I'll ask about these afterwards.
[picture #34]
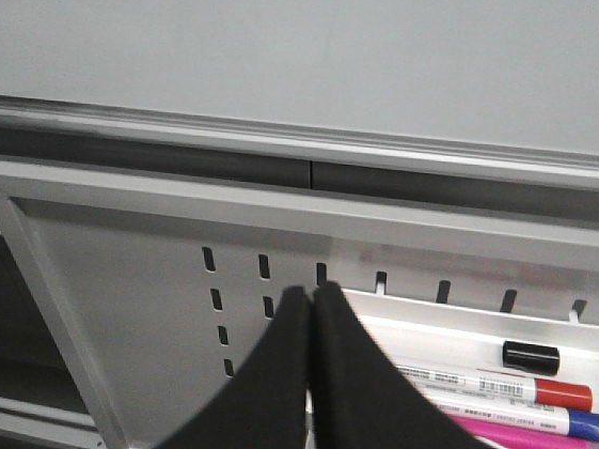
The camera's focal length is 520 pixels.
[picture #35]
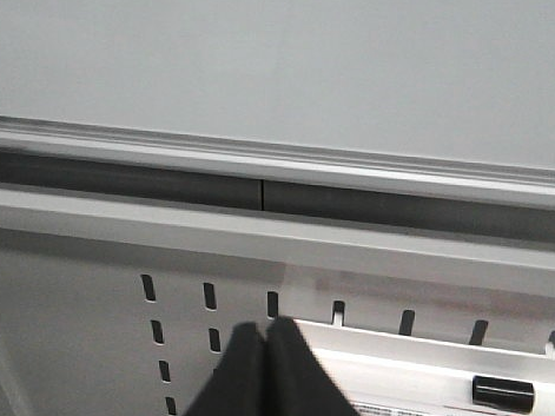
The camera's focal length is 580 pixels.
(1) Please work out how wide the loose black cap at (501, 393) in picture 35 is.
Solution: about 1.6 centimetres
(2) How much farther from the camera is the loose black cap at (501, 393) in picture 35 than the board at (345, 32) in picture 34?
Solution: 8.5 centimetres
